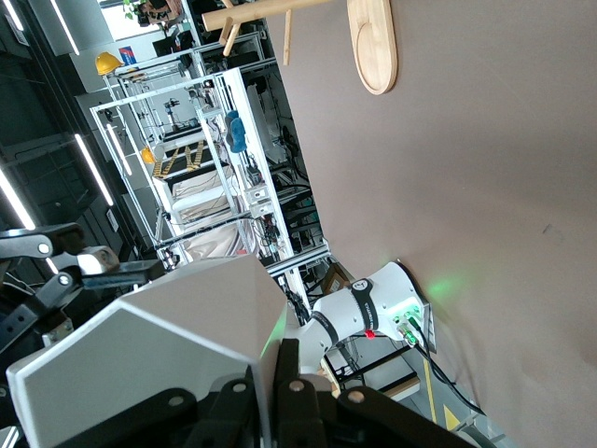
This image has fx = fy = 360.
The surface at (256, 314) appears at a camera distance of 146 millimetres.
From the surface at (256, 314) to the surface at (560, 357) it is 569 millimetres.
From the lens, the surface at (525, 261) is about 519 millimetres away.
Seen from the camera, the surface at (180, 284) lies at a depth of 158 millimetres.
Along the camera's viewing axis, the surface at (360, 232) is 1166 millimetres out.
